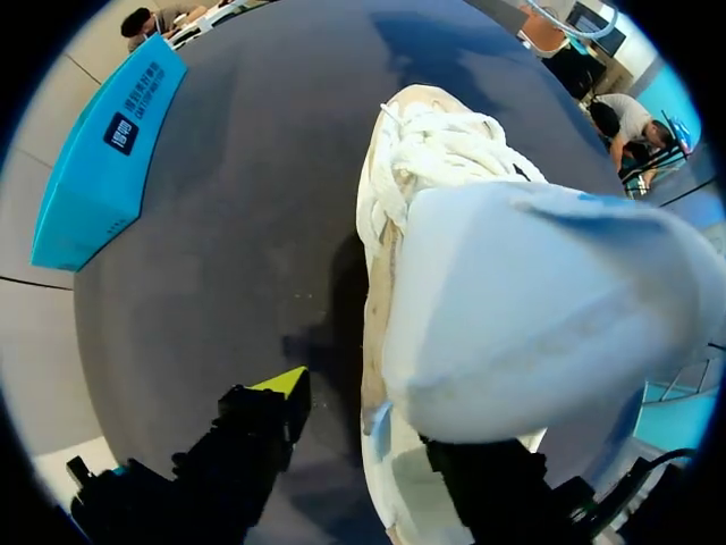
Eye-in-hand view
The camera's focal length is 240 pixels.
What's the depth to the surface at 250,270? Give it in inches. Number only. 7
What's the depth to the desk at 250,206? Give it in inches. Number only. 7
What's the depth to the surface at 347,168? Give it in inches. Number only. 7
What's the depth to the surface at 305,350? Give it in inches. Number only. 7
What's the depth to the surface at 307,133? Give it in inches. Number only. 7
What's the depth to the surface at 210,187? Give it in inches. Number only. 7
